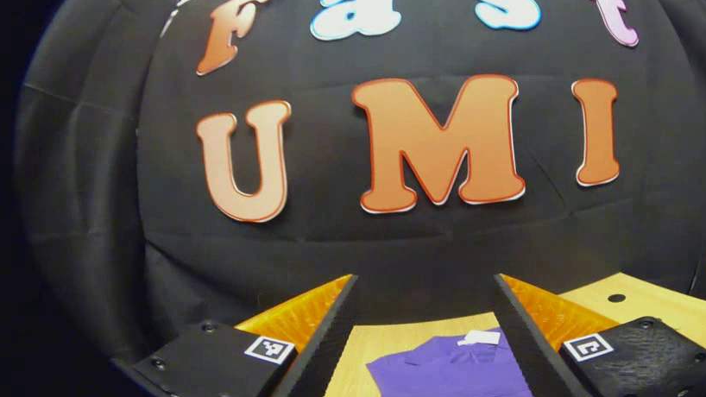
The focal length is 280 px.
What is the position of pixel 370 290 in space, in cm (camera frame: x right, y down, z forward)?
(3.4, 28.0, 70.7)

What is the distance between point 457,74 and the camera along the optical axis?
21.10 inches

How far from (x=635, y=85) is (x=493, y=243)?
694mm

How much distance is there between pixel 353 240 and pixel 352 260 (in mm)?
63

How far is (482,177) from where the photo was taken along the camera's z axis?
56.4cm

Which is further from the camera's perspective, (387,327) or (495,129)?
(387,327)

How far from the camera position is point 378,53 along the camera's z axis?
56.8 cm

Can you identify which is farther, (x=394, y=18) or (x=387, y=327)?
(x=387, y=327)

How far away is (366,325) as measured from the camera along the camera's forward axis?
29.67 inches

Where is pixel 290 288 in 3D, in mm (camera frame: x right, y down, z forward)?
(-192, 294, 749)

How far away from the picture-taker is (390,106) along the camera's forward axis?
57.2 centimetres

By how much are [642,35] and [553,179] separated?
0.70 m

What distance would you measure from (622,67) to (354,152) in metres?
0.82

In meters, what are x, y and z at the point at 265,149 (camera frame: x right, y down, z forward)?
(-0.226, -0.129, 0.665)

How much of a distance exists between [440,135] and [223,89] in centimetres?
63.0

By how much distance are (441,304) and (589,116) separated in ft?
2.29

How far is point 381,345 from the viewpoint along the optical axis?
0.64 meters

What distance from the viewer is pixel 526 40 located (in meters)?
0.47

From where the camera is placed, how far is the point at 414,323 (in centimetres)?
72.7

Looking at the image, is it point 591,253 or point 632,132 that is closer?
point 632,132

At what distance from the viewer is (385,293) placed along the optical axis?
2.311 ft
